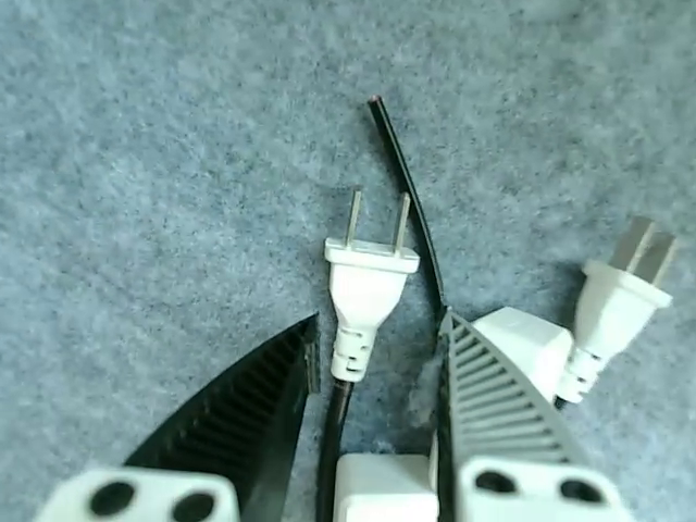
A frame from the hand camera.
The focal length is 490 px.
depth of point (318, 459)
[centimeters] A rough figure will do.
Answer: around 15 centimeters
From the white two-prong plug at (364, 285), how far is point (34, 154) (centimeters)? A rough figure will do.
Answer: around 9 centimeters
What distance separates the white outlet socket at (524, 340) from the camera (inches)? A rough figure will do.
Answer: around 5 inches
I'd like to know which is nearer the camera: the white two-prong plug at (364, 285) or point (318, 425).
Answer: the white two-prong plug at (364, 285)
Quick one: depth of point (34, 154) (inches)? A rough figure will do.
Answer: around 5 inches
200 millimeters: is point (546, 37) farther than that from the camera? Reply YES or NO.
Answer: NO
